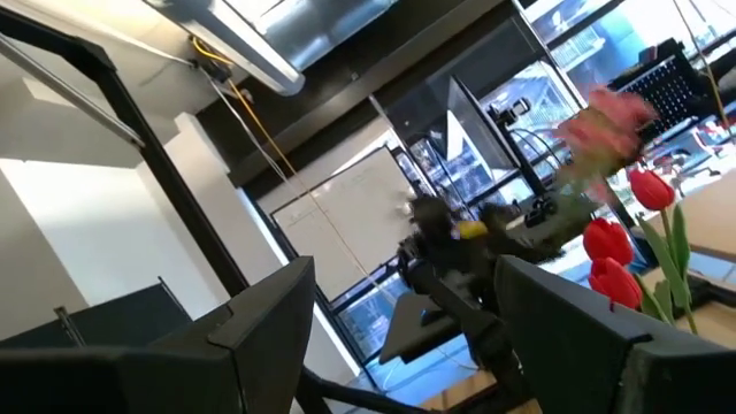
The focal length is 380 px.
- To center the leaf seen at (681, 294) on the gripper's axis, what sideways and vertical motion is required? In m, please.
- right by 0.303 m, down by 0.161 m
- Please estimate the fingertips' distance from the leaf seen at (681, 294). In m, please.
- 0.412 m
